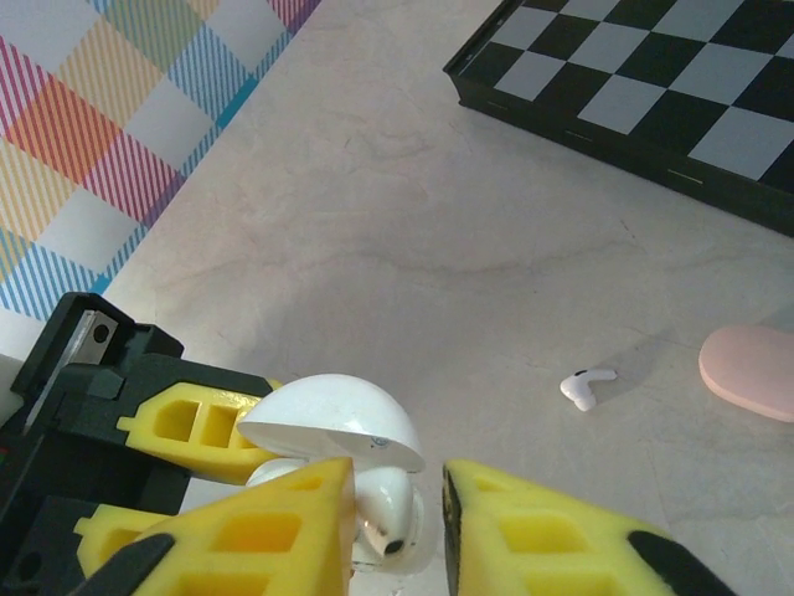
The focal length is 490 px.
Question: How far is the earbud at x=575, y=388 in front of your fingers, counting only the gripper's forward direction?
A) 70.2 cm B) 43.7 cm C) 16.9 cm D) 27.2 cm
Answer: C)

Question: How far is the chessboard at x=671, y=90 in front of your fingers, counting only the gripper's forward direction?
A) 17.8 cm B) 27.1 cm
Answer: B)

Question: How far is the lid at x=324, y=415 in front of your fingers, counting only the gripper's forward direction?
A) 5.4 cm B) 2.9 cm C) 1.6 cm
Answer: C)

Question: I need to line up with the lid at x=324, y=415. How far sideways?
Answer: left: 1.6 cm

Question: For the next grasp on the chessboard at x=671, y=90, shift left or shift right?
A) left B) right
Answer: B)

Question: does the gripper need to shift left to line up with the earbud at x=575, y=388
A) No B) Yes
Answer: A)

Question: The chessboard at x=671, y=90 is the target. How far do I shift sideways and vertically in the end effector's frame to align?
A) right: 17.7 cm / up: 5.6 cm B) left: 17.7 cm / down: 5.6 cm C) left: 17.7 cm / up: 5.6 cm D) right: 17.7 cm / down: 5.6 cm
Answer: A)

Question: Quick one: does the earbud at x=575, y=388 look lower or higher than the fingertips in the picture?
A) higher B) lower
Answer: A)

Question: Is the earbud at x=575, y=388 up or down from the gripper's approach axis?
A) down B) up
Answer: A)

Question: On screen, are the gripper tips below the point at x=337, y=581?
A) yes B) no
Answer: B)

